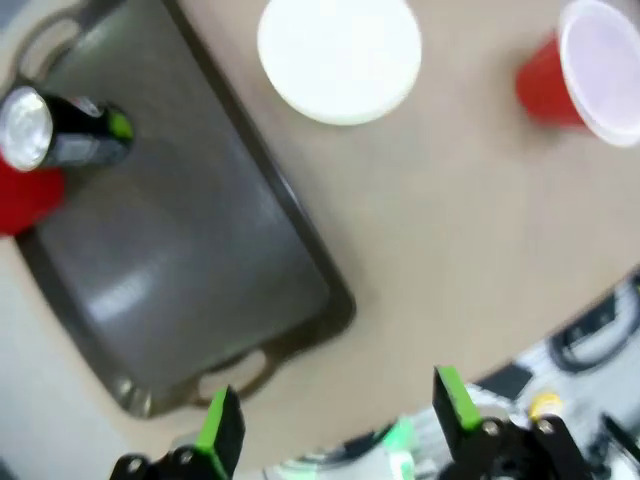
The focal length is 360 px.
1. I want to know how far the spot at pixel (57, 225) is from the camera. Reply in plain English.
The camera sees the spot at pixel (57, 225) at a depth of 28.1 centimetres.
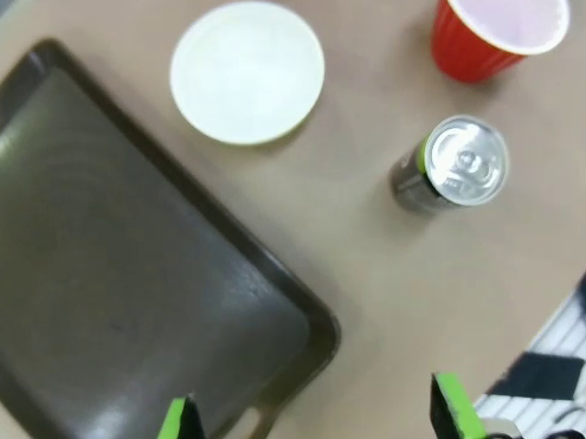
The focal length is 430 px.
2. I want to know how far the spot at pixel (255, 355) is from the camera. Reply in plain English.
The camera sees the spot at pixel (255, 355) at a depth of 31.5 centimetres.
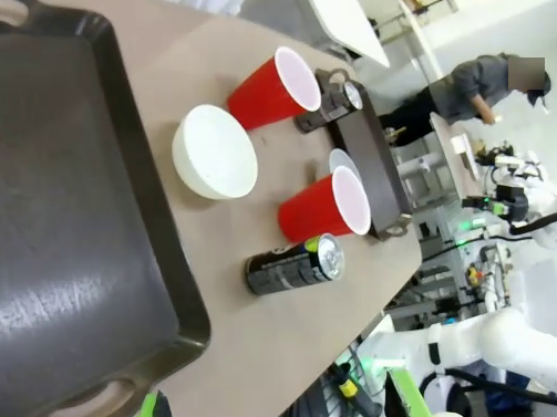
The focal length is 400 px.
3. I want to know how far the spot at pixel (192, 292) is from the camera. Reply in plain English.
The camera sees the spot at pixel (192, 292) at a depth of 38.4 centimetres.
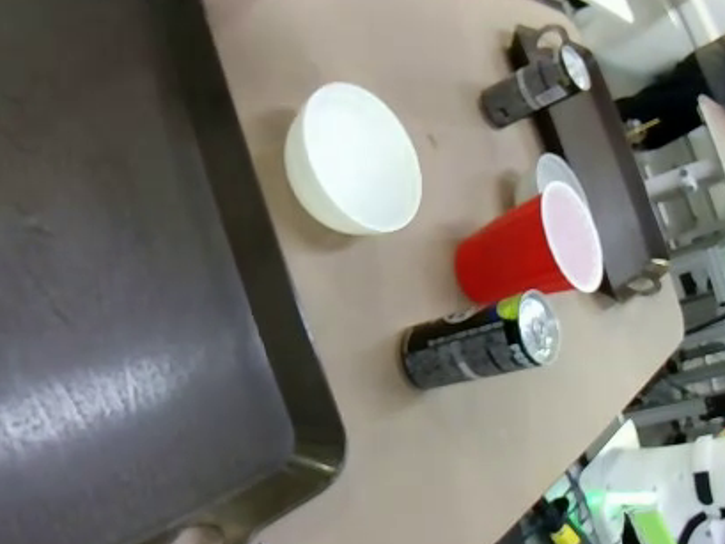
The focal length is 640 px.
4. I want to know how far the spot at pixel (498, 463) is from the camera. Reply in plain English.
The camera sees the spot at pixel (498, 463) at a depth of 53.3 centimetres.
